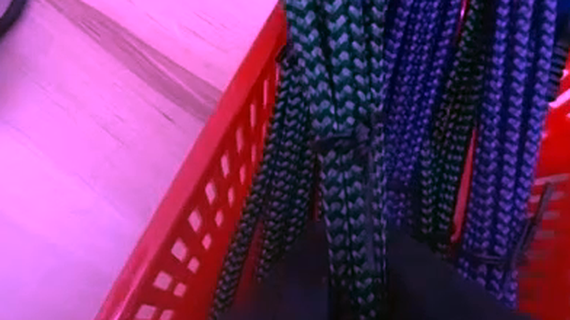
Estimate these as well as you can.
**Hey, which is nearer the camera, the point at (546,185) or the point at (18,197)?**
the point at (18,197)

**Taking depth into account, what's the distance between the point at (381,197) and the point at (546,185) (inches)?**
4.4 in

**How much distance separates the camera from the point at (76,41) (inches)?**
6.1 in

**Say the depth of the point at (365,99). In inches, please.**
3.1 in

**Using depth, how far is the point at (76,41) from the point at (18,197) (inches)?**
2.0 in

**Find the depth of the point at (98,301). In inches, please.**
5.3 in

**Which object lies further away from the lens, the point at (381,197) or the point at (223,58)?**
the point at (223,58)

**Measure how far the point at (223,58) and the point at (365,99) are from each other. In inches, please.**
3.7 in

